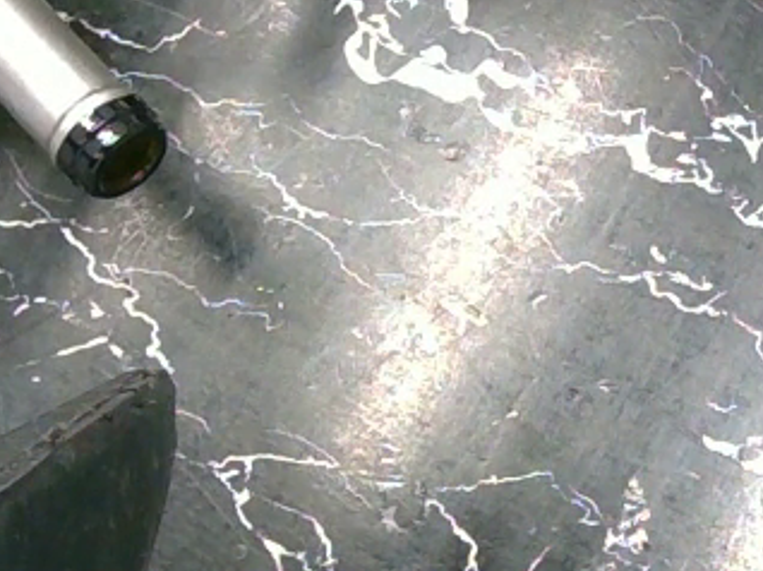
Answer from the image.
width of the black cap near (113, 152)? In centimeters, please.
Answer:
Roughly 2.6 centimeters.
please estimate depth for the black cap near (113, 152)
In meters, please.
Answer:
Roughly 0.270 meters.
